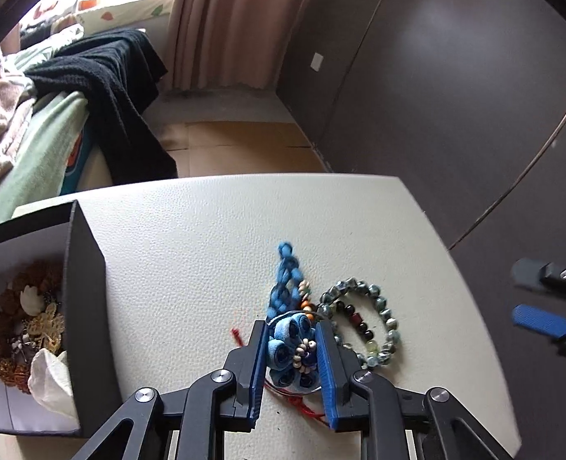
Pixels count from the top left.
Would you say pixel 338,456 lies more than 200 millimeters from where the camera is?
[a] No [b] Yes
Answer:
[a] No
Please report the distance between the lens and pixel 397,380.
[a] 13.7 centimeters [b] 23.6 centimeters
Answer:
[a] 13.7 centimeters
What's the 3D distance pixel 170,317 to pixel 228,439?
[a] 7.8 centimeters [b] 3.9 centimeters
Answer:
[a] 7.8 centimeters
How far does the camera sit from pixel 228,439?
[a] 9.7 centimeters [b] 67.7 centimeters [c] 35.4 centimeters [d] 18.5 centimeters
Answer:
[a] 9.7 centimeters
